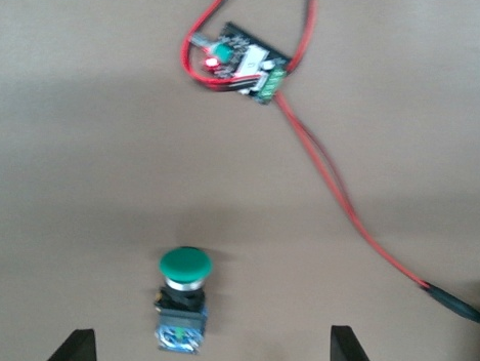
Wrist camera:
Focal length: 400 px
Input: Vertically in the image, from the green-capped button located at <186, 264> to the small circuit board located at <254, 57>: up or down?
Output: Up
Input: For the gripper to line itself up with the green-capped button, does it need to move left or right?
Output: Left
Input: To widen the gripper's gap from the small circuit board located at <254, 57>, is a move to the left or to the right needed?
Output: Left
